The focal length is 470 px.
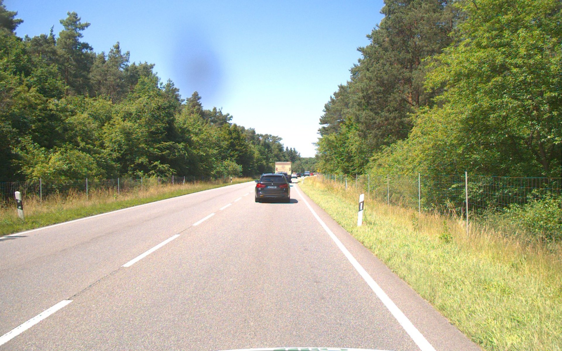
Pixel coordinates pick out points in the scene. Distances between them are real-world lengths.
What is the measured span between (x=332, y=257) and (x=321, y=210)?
37.2ft

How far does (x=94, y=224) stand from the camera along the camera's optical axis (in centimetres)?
1388

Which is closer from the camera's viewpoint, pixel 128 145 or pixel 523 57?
pixel 523 57

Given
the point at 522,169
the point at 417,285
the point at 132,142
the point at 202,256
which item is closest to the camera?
the point at 417,285

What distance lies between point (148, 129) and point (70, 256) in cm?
4430

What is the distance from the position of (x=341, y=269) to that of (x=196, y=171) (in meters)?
56.6

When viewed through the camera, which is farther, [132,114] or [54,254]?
[132,114]

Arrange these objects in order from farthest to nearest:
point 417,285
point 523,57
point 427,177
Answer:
point 427,177, point 523,57, point 417,285

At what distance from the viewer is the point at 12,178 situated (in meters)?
27.9

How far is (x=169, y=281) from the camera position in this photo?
6.70 m

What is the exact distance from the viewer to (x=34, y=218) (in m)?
14.1

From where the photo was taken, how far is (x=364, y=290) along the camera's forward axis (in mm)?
6236

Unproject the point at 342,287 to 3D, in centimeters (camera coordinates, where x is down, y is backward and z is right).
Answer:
(149, -644, 77)

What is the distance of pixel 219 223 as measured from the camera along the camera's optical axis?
565 inches

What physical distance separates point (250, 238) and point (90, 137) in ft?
127

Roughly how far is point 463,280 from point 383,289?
116 cm

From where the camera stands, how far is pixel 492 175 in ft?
58.8

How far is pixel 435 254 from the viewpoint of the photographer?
8.52 m

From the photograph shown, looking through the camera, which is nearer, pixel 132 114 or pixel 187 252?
pixel 187 252

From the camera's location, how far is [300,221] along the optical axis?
15.2m

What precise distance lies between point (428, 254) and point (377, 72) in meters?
34.7

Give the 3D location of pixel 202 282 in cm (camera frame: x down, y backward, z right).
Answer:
(146, -661, -117)

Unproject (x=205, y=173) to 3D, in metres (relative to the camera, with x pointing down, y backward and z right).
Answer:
(0.09, -68.94, -11.63)
